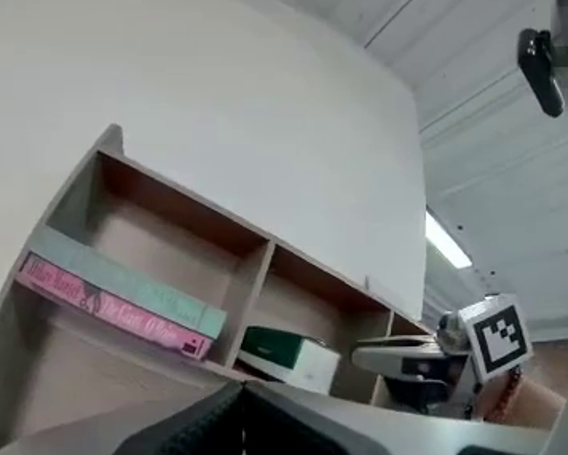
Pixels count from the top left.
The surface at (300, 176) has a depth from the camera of 26.0 in.
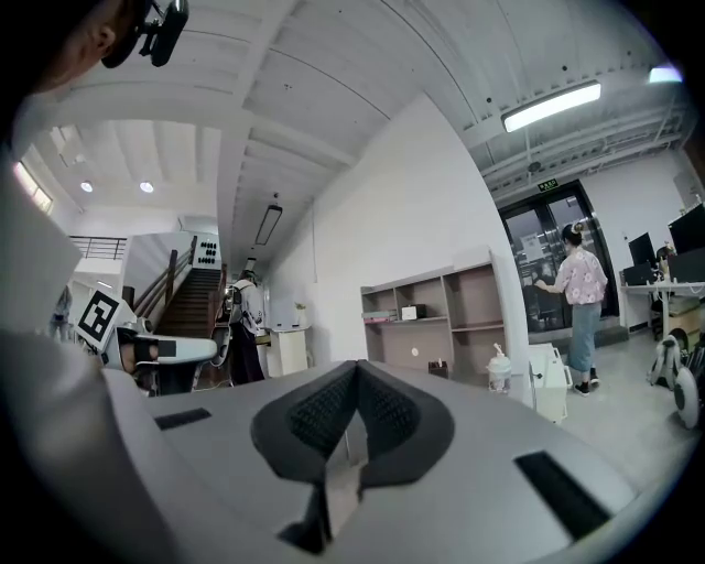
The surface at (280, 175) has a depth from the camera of 73.6 in.
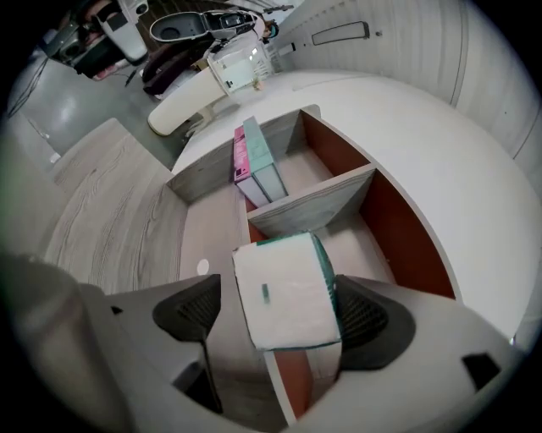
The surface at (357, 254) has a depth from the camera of 8.8 in.
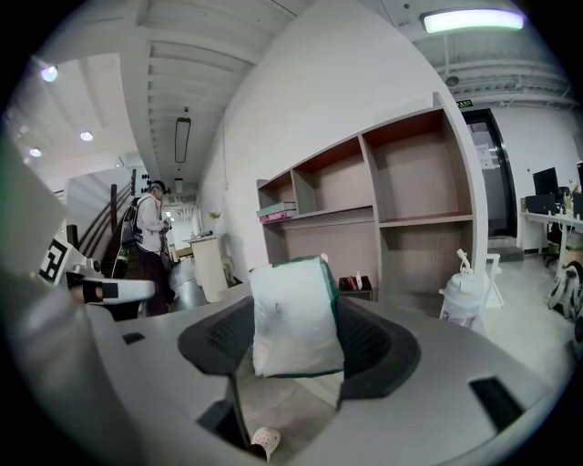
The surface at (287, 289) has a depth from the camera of 3.7 in.
